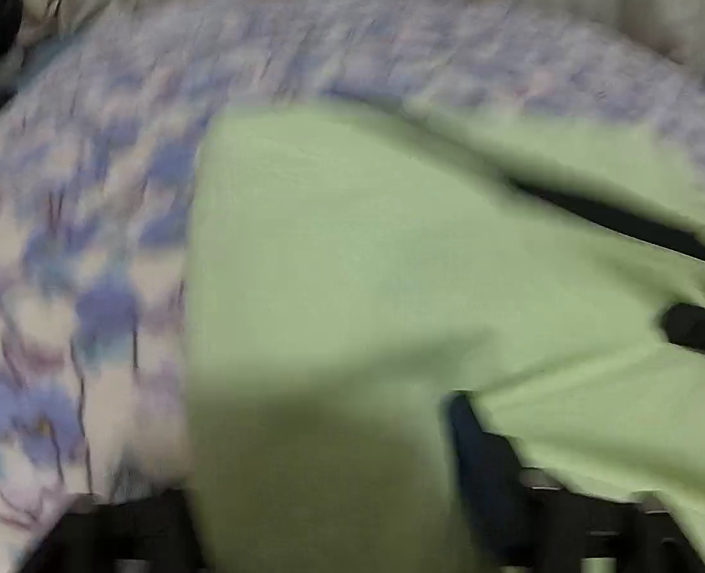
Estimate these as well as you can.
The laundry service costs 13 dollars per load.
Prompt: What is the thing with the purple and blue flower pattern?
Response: It is a floral fabric covering, like a bedsheet.

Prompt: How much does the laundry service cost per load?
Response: 13 dollars

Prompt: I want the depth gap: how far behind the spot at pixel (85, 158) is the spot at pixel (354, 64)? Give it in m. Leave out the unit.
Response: 0.093

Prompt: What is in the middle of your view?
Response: A light green cloth

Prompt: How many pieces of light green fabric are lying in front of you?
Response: There is one piece of light green fabric.

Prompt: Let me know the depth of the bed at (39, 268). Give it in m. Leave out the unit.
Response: 0.160

